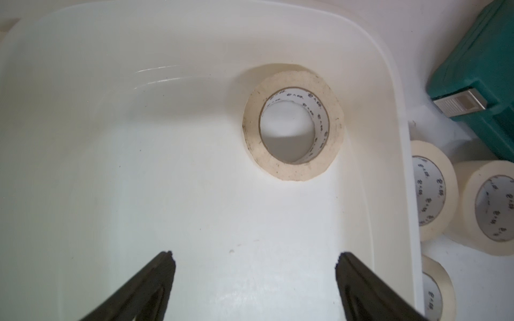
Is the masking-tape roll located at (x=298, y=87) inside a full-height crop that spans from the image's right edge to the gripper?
yes
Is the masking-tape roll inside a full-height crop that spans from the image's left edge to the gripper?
no
